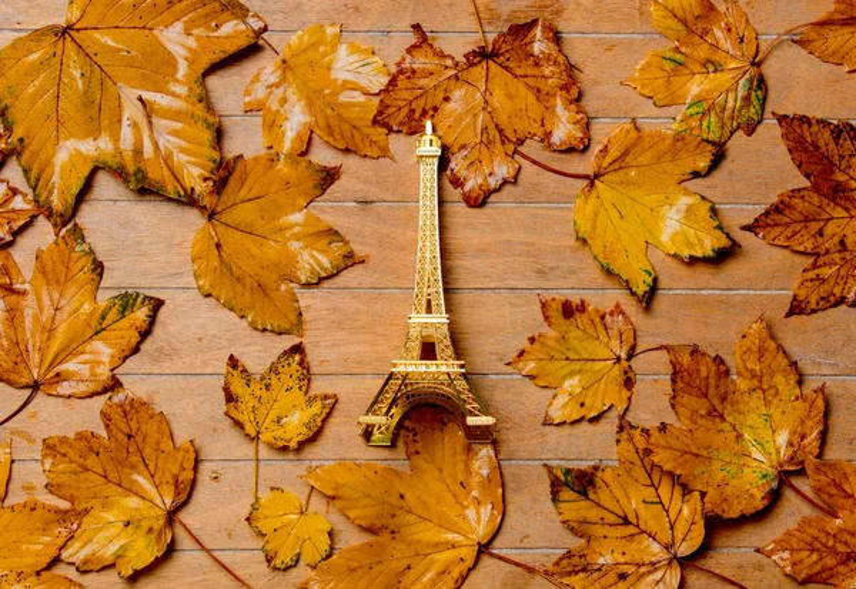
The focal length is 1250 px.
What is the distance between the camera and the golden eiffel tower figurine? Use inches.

24.1 inches

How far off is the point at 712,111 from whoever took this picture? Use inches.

24.7 inches

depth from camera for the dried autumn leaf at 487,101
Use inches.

24.7 inches

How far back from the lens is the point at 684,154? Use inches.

24.6 inches

